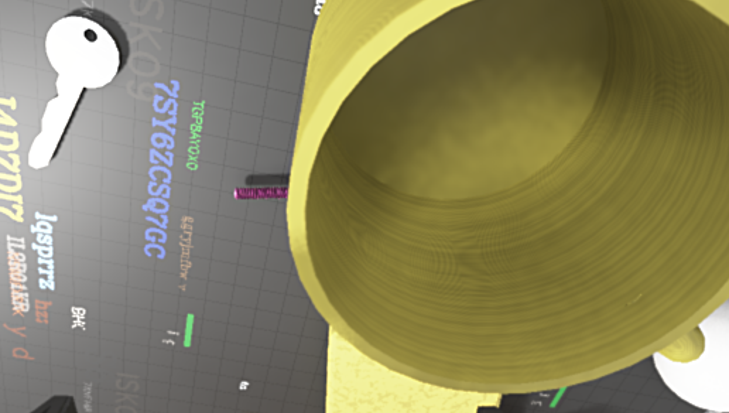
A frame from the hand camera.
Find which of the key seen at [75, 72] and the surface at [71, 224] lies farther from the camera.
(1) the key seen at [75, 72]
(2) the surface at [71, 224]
(2) the surface at [71, 224]
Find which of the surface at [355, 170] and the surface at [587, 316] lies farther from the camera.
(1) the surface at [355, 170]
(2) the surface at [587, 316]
(1) the surface at [355, 170]
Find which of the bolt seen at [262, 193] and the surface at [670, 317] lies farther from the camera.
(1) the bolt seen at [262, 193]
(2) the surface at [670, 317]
(1) the bolt seen at [262, 193]
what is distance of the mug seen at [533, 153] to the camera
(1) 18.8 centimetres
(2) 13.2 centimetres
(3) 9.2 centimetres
(1) 18.8 centimetres
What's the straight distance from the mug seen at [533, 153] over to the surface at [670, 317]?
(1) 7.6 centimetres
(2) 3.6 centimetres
(1) 7.6 centimetres
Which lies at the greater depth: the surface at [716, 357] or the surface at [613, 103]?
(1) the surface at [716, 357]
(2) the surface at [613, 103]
(1) the surface at [716, 357]
